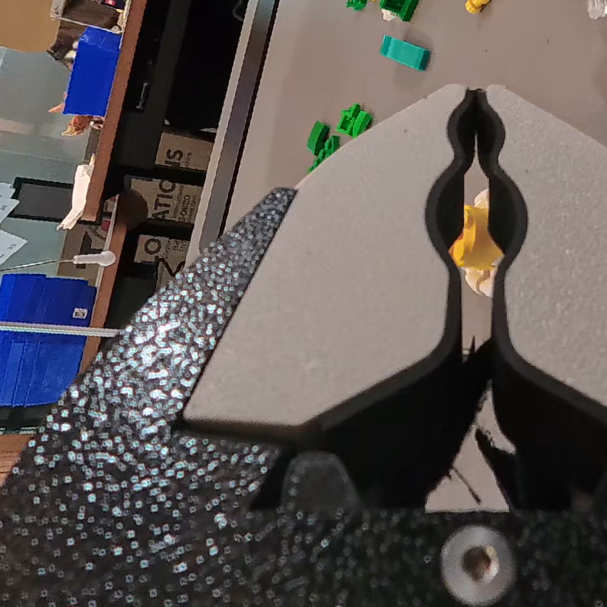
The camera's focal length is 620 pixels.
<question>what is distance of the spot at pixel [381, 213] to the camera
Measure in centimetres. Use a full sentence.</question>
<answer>The spot at pixel [381, 213] has a depth from the camera of 9.1 cm.</answer>
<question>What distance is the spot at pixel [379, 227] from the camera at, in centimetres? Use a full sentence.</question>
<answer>The spot at pixel [379, 227] appears at a camera distance of 8.9 cm.</answer>
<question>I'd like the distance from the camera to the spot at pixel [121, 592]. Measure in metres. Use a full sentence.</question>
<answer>From where the picture was taken, the spot at pixel [121, 592] is about 0.061 m away.</answer>
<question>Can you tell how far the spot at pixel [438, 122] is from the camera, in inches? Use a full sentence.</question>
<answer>The spot at pixel [438, 122] appears at a camera distance of 4.1 in.</answer>
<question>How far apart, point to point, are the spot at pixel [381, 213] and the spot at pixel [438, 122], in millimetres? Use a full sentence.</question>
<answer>The distance of the spot at pixel [381, 213] from the spot at pixel [438, 122] is about 26 mm.</answer>
